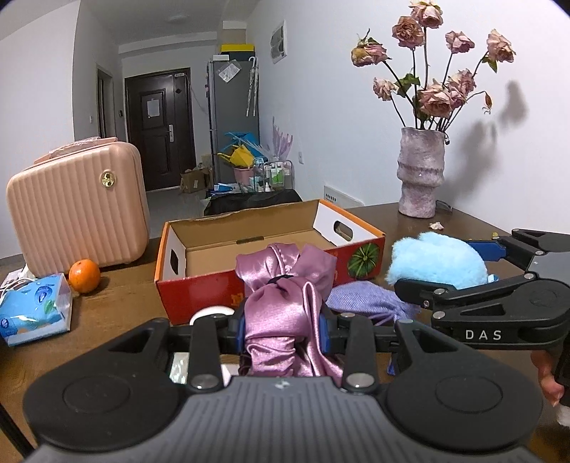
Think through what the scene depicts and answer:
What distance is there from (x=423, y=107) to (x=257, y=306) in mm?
534

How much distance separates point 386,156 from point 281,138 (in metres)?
1.361

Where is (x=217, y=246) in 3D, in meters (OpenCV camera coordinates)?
(-0.132, 0.016, 0.526)

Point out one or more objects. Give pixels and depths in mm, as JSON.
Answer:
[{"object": "open cardboard box", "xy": [199, 285], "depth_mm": 302}]

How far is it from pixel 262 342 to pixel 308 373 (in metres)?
0.024

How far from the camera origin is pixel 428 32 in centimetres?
60.3

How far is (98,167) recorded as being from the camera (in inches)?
14.34

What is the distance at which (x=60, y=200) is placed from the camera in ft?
1.150

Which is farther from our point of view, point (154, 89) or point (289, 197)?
point (154, 89)

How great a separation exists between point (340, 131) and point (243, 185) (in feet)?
5.109

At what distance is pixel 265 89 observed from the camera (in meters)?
2.415

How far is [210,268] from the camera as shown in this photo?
1.489 ft

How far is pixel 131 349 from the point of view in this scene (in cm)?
7.5

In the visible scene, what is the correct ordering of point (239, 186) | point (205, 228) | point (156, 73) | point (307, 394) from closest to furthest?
1. point (307, 394)
2. point (205, 228)
3. point (239, 186)
4. point (156, 73)

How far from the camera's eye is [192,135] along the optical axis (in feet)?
13.694

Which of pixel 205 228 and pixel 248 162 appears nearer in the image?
pixel 205 228

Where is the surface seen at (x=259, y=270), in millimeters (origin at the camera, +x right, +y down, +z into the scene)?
(-14, 19, 156)

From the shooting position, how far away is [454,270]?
0.520 ft
